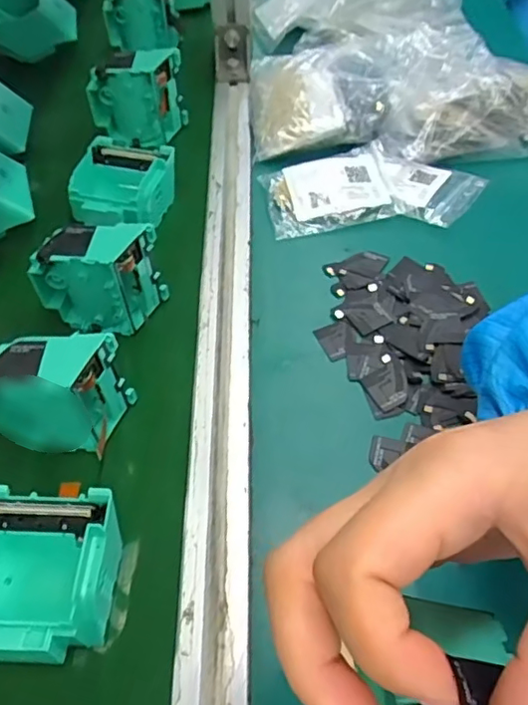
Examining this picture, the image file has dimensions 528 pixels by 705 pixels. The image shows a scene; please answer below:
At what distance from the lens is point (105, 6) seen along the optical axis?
0.595 meters

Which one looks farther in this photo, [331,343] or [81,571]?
[331,343]

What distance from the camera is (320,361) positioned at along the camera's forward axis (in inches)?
15.48

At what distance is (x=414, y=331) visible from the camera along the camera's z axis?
15.94 inches

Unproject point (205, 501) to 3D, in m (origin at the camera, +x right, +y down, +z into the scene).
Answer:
(-0.035, 0.089, 0.336)

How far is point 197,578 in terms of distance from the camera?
12.26 inches

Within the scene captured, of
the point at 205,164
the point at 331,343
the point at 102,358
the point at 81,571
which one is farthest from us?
the point at 205,164

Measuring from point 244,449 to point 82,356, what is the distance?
113mm

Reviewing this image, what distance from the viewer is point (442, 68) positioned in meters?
0.499

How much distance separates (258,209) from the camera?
483mm

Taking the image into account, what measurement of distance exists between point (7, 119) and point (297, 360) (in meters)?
0.357

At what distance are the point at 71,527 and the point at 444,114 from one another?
445mm

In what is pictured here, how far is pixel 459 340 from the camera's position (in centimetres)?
39.5

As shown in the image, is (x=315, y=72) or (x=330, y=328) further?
(x=315, y=72)

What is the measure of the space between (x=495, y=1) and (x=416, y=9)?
0.790ft

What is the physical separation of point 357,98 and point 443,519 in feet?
1.515

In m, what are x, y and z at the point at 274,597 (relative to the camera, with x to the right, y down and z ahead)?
(0.003, 0.064, 0.146)

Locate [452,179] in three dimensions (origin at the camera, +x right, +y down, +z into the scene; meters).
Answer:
(0.163, -0.149, 0.502)

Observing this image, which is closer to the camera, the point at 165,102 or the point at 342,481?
the point at 342,481

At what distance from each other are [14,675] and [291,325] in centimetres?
27.0

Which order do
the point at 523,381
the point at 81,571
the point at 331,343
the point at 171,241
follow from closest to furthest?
the point at 523,381, the point at 81,571, the point at 331,343, the point at 171,241

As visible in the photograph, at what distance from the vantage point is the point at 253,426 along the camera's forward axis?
0.365m

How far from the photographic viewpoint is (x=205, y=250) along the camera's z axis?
46.4cm
